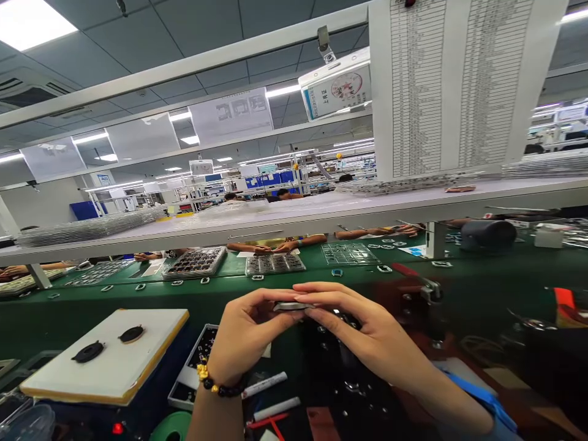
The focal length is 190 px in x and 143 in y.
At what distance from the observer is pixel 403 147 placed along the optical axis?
343mm

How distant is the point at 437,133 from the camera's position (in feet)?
1.135

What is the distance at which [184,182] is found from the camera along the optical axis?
315.3 centimetres

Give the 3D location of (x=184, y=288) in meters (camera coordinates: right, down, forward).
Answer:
(-0.481, 0.406, 0.753)

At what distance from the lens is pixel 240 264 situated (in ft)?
3.370

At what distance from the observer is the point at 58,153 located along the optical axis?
586 millimetres

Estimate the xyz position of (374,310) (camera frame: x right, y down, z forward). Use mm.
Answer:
(78, 123, 231)

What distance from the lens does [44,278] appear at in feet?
2.520

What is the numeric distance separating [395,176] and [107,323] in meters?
0.738

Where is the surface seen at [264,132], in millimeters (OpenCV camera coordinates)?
(-119, -463, 749)

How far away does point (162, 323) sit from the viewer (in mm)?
378

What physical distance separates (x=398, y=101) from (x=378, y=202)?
0.228m

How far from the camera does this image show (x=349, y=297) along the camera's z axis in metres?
0.235

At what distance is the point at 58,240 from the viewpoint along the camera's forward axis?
0.373 metres

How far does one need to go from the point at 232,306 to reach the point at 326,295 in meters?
0.112
